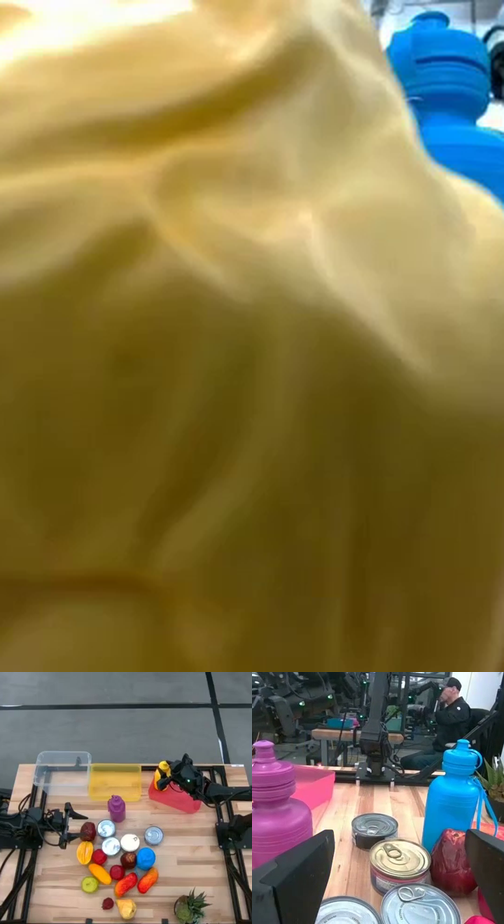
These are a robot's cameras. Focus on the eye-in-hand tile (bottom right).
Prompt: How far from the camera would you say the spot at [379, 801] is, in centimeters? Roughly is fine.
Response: ~59 cm

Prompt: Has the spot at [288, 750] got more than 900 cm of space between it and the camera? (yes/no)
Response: no

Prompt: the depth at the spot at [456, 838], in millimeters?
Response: ~289 mm

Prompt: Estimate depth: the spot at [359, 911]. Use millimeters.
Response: ~242 mm

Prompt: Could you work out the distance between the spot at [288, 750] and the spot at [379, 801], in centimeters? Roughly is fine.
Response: ~372 cm

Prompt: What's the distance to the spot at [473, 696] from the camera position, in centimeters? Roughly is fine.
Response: ~366 cm

